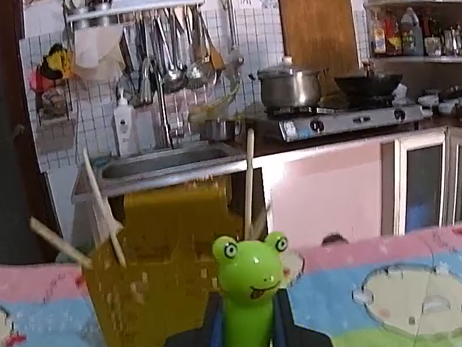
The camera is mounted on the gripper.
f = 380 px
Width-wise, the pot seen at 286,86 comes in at 0.17 meters.
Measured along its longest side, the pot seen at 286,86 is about 0.24 meters.
